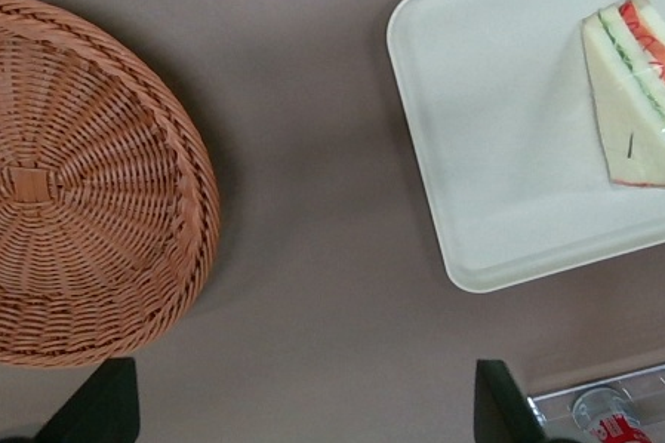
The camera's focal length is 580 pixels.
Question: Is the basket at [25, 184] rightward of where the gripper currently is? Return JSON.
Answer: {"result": false}

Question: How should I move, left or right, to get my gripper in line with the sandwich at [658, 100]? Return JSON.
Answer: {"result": "right"}

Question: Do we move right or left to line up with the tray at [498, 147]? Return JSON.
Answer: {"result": "right"}

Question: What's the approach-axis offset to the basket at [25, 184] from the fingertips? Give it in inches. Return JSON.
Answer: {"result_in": 11.2}

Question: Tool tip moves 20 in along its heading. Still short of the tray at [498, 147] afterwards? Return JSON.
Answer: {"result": false}

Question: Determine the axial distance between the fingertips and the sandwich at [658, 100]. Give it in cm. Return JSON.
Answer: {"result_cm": 24.4}

